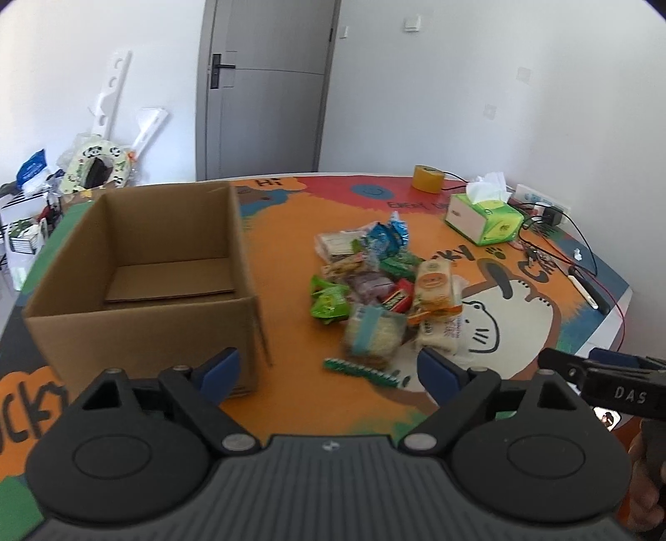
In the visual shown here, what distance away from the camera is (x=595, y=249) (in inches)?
23.86

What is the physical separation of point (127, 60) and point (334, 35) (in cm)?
126.7

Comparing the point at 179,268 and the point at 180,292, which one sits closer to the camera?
the point at 180,292

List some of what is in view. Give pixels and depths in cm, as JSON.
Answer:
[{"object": "desk", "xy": [291, 232], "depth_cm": 42.5}]

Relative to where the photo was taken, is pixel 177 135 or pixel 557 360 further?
pixel 177 135

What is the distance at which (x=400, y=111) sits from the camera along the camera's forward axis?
122.4 cm

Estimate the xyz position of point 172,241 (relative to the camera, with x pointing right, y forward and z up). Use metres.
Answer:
(-0.172, 0.306, 0.041)

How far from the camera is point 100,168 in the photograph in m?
1.20

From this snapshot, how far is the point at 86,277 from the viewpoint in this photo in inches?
8.32

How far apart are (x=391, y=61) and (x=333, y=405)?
59.33 inches

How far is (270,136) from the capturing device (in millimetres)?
1811

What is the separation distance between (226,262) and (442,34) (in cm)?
122.7

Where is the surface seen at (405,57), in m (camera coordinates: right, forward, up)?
(0.336, 1.093, 0.988)

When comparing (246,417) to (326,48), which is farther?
(326,48)

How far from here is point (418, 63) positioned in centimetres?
103.5

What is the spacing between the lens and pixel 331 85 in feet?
5.57

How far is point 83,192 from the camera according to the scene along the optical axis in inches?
45.80

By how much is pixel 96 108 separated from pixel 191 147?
661 millimetres
